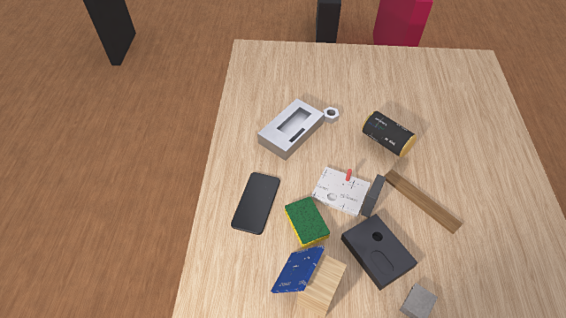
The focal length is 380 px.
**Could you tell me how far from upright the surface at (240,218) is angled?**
90 deg

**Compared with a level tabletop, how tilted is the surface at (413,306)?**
1 deg

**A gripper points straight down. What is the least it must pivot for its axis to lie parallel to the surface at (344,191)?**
90 deg

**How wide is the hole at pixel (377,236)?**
0.022 meters

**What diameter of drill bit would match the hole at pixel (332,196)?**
0.023 meters

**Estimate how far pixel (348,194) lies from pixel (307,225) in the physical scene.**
0.131 meters

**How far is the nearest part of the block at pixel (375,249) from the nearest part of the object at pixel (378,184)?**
0.007 meters

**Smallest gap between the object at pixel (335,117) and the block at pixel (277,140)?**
0.008 meters

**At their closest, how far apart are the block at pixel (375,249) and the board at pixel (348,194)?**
0.023 meters

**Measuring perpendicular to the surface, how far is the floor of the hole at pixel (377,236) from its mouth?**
0.018 meters

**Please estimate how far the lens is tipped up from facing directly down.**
37 deg

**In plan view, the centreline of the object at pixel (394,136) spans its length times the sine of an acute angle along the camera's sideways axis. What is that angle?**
46 deg

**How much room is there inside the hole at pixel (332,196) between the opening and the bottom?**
0.009 meters

